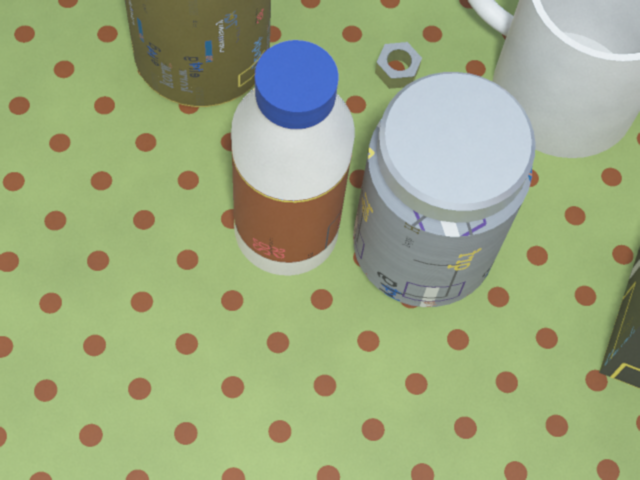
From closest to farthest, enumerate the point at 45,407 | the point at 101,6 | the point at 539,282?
the point at 45,407
the point at 539,282
the point at 101,6

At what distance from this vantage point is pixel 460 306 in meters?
0.548

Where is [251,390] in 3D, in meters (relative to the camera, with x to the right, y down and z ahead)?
(-0.030, 0.065, 0.527)

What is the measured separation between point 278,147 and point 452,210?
6.9cm

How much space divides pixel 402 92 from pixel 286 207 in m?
0.064

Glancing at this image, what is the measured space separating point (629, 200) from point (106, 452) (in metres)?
0.267

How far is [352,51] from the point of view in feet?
1.964

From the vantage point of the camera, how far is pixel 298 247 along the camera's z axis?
521mm

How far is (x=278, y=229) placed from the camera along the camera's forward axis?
50.4 cm

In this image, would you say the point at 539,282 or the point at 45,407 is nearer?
the point at 45,407

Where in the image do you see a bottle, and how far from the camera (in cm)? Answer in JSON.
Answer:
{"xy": [291, 160], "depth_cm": 45.6}

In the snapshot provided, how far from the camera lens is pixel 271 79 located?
436 mm

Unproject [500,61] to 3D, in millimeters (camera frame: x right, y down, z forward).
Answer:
(85, -84, 576)

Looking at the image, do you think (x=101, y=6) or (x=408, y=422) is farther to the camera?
(x=101, y=6)

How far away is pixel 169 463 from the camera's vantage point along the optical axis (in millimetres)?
513

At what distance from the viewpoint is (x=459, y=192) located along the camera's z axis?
0.454m

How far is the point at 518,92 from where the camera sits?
558 mm

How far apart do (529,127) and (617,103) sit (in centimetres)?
8.7
